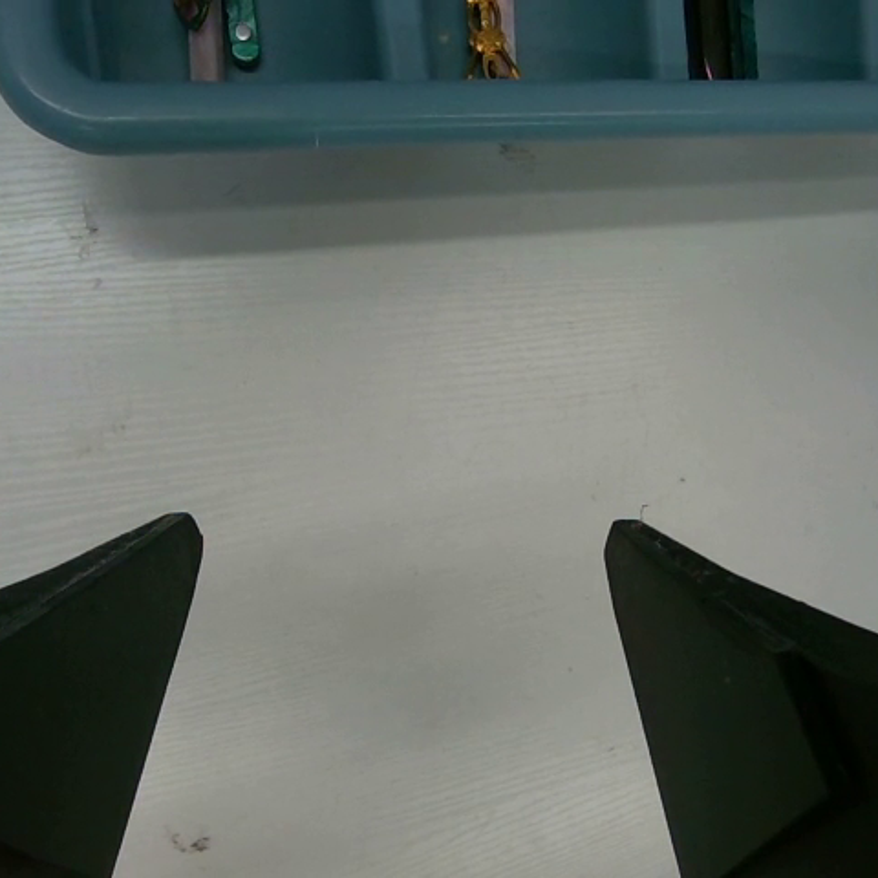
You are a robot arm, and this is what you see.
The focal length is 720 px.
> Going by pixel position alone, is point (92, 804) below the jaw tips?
yes
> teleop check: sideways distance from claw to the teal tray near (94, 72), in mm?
left 103 mm
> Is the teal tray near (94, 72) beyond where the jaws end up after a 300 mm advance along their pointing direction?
no
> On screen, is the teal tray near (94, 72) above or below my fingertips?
above
